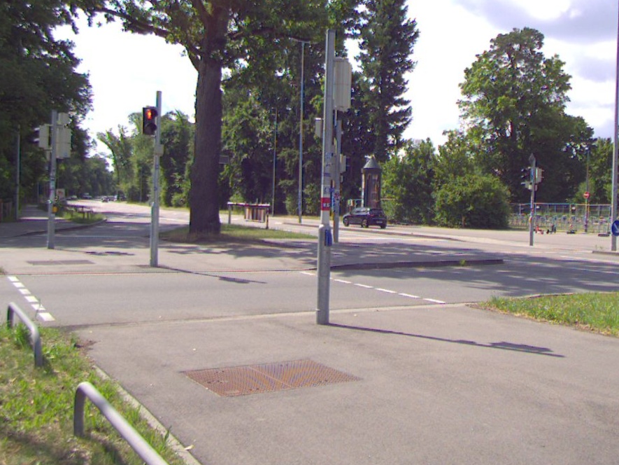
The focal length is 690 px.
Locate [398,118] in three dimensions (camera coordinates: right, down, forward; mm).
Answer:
(8731, -10775, 66989)

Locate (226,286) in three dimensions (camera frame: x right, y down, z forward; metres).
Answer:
(-1.32, 0.82, 11.07)

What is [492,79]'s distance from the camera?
256 feet

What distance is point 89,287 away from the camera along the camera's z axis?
34.2ft

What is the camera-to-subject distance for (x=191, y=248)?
55.8ft

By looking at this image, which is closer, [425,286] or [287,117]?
[425,286]

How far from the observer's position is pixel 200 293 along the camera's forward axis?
404 inches

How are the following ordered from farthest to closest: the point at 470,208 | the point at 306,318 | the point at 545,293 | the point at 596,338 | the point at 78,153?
the point at 78,153, the point at 470,208, the point at 545,293, the point at 306,318, the point at 596,338

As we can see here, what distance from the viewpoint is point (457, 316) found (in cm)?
879

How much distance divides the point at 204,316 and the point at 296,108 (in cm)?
7105

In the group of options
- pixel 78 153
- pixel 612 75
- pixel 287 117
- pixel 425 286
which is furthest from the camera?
pixel 287 117

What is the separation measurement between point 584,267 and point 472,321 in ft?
27.7

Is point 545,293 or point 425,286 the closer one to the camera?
point 545,293

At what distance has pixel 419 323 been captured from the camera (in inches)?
322

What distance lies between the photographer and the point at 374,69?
212ft

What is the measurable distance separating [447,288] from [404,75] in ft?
183

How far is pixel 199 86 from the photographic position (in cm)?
2219

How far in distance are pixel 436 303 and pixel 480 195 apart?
43.3 meters

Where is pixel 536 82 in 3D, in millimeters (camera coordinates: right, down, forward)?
(26139, -16451, 78145)

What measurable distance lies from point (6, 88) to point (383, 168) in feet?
115

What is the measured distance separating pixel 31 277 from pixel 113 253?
3.98 meters

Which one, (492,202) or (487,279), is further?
(492,202)

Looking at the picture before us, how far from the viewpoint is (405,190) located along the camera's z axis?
57.7m
